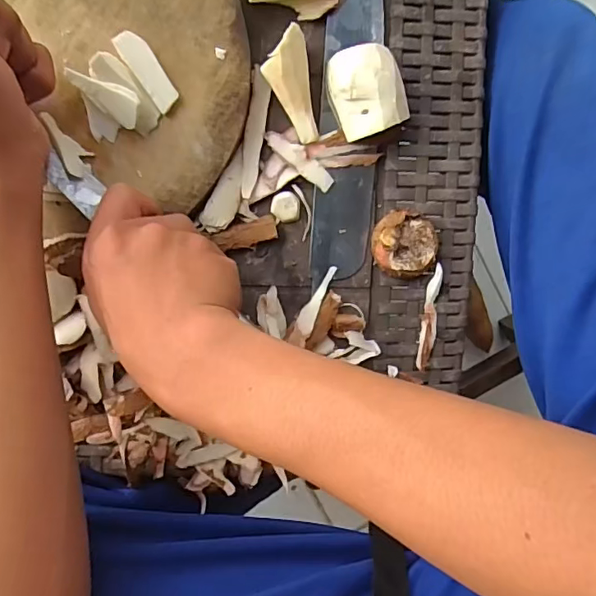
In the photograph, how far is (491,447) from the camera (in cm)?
17.2

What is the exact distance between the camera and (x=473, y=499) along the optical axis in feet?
0.541

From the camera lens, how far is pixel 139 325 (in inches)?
9.42

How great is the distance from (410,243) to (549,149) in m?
0.096

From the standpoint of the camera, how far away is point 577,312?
0.292 meters

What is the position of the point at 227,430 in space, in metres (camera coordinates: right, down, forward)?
(-0.030, 0.056, 0.216)

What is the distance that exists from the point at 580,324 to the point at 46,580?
30.0 centimetres

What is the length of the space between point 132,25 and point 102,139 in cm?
6.8

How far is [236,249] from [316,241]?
52 mm

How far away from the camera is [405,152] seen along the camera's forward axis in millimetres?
328

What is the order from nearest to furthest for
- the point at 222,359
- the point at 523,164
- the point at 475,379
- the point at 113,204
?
the point at 222,359, the point at 113,204, the point at 523,164, the point at 475,379

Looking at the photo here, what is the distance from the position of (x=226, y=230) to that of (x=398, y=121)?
12.4cm

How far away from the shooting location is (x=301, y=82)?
303 millimetres

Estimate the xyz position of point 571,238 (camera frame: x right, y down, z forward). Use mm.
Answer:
(156, -34, 292)

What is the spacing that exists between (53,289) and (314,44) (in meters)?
0.220

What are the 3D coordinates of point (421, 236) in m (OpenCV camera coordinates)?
(0.078, -0.039, 0.323)

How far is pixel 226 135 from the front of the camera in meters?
0.308

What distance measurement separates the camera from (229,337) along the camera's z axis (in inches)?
8.82

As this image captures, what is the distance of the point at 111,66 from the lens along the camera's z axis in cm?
28.8

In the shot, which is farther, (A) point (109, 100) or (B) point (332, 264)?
(B) point (332, 264)

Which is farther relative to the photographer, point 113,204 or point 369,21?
point 369,21

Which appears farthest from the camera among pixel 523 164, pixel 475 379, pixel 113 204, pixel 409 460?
pixel 475 379

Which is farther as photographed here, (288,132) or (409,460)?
(288,132)
